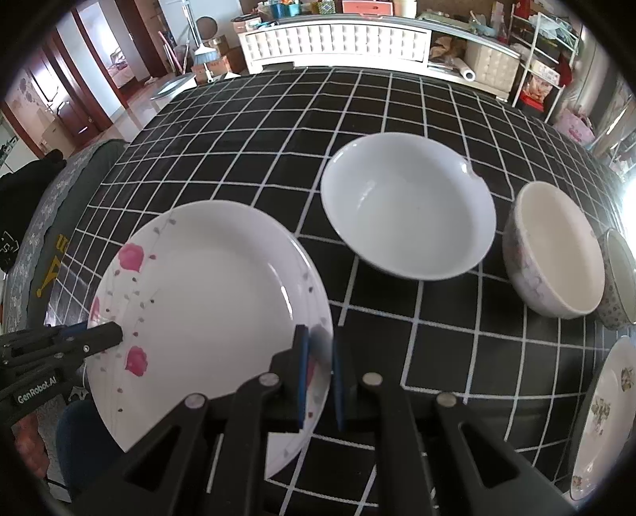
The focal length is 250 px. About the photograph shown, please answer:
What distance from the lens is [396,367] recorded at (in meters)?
0.138

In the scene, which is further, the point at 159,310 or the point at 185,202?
the point at 185,202

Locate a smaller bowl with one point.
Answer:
(620,278)

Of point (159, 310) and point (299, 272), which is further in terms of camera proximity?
point (159, 310)

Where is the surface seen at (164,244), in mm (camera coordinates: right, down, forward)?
(-113, -19, 149)

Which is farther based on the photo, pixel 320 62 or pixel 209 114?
pixel 320 62

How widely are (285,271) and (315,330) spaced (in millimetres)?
36

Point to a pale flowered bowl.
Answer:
[557,250]

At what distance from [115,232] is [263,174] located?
0.198 m

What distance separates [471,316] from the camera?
14.4 centimetres

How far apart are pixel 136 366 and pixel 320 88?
1.273 feet

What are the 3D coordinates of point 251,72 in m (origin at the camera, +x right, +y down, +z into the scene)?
(-0.455, -1.328, 1.175)

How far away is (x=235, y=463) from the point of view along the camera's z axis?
0.040 meters

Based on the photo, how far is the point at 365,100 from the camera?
0.256m

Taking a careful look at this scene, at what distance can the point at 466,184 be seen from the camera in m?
0.135

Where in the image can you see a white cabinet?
(338, 40)

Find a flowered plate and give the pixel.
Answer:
(604,413)

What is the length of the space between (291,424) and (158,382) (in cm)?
12.0

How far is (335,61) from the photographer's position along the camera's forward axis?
3.418ft

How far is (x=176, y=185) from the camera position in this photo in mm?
226

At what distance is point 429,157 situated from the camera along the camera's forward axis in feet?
0.480

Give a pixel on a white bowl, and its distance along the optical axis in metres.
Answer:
[410,206], 0.159 metres
